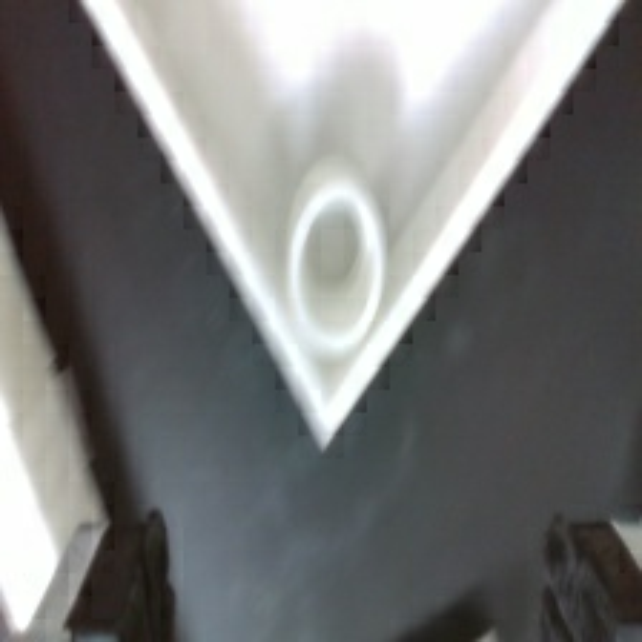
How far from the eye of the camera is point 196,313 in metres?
0.183

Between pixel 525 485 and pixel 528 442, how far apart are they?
0.50 inches

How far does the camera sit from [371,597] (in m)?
0.215

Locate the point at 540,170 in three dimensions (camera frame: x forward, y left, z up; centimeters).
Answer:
(18.5, -8.7, 3.3)

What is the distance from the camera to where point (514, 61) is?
172 mm

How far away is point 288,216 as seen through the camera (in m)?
0.176

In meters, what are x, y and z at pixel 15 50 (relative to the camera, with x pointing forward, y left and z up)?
(0.160, 0.110, 0.053)

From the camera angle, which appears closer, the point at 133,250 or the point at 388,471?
the point at 133,250

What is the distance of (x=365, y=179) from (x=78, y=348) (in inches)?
4.70

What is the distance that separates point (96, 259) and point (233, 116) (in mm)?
62

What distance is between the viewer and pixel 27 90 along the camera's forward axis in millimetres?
163

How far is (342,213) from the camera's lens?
0.178 meters

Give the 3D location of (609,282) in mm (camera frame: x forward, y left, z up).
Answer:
(197, -123, 8)

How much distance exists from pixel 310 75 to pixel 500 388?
0.370 ft

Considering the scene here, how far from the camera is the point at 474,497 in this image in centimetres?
21.1

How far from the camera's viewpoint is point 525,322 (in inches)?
7.76

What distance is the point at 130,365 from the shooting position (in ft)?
0.602

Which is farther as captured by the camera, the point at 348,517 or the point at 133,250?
the point at 348,517

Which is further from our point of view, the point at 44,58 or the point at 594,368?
the point at 594,368

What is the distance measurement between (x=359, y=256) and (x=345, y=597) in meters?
0.095

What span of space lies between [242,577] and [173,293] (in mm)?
79
